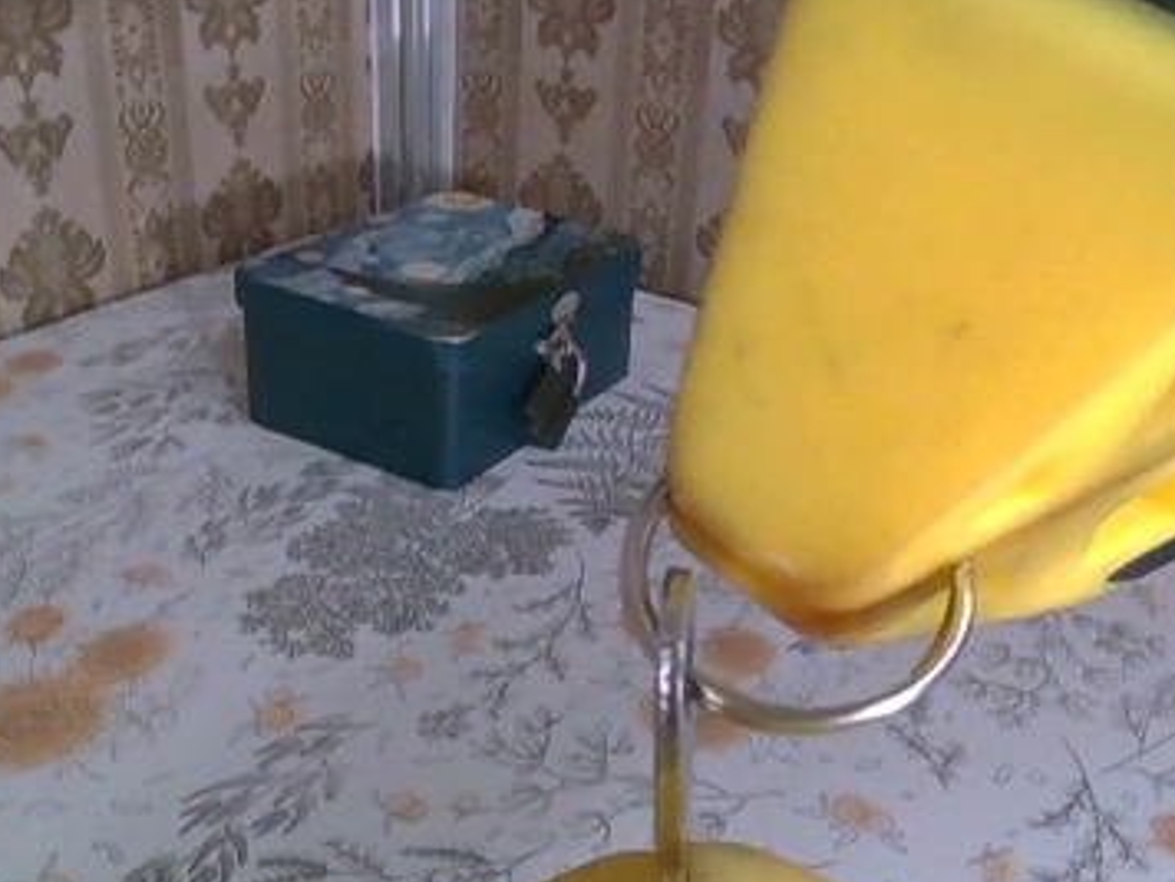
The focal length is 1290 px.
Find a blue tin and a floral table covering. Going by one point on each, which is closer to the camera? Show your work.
Blue tin: at (397, 328), depth ≈ 54.5 cm
Floral table covering: at (44, 718), depth ≈ 41.9 cm
Compare the depths: 41.9 < 54.5
Closer: floral table covering
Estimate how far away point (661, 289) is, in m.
0.877
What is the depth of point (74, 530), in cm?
52.0
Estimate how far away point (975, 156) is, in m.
0.067
